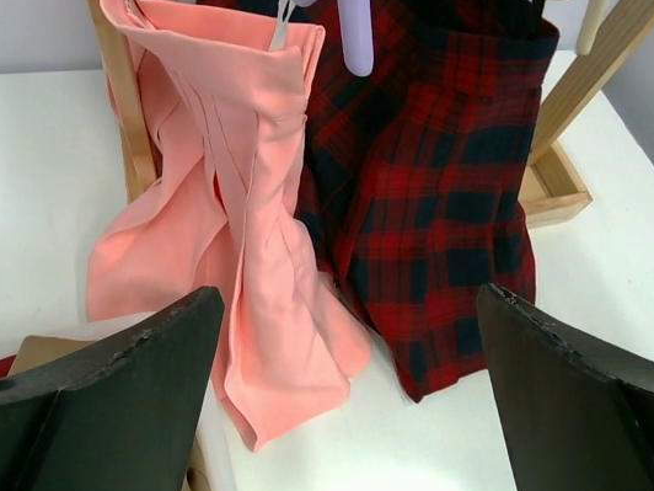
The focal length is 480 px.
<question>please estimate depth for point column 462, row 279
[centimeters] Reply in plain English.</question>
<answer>Measured from the camera, point column 462, row 279 is 49.4 cm away.</answer>
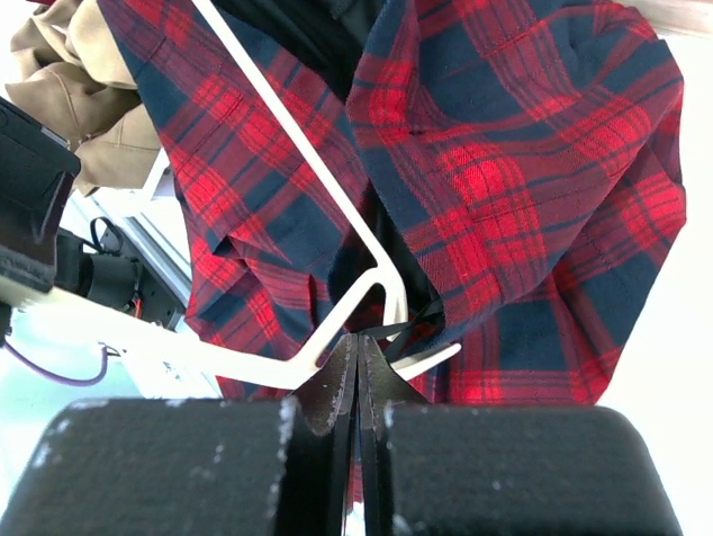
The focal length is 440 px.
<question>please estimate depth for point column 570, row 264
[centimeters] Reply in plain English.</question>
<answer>Measured from the camera, point column 570, row 264 is 28.2 cm away.</answer>
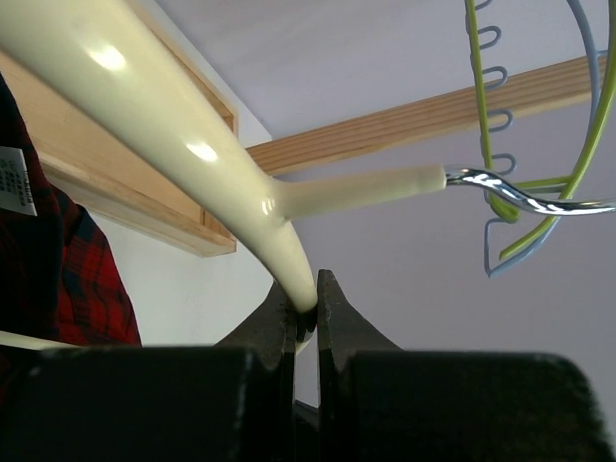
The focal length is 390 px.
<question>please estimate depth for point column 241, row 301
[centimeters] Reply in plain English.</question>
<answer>Measured from the camera, point column 241, row 301 is 63.2 cm away.</answer>
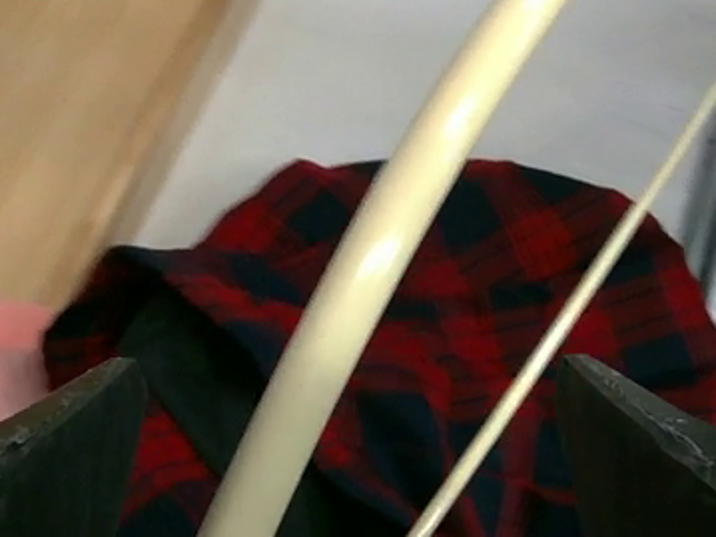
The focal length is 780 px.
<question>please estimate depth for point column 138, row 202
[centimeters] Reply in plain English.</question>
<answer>Measured from the camera, point column 138, row 202 is 53.1 cm away.</answer>
